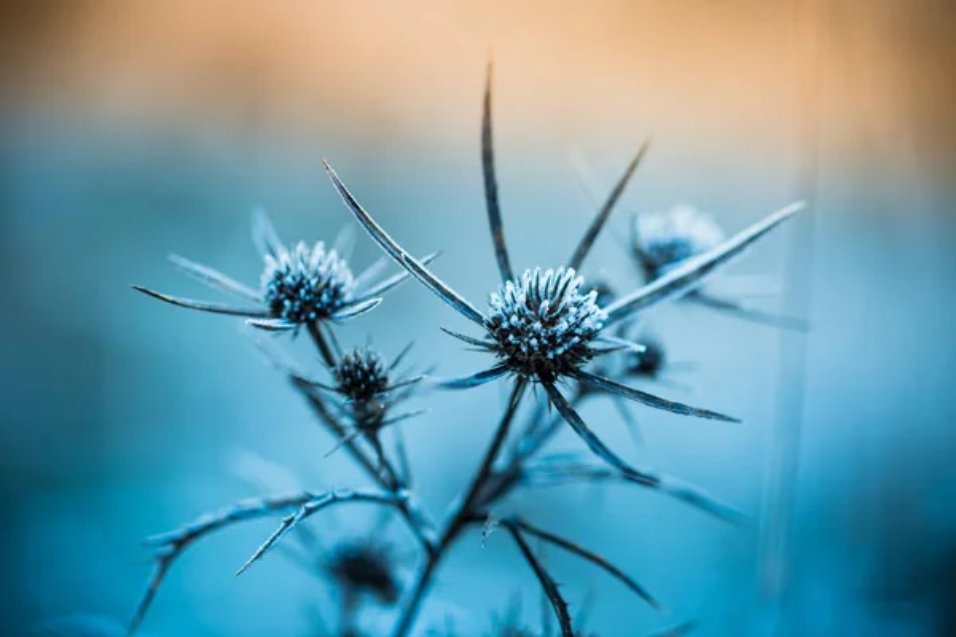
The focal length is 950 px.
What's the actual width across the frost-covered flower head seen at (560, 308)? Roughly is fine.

Approx. 2 inches.

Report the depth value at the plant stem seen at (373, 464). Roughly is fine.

Approx. 5 inches.

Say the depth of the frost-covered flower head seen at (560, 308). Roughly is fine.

Approx. 4 inches.

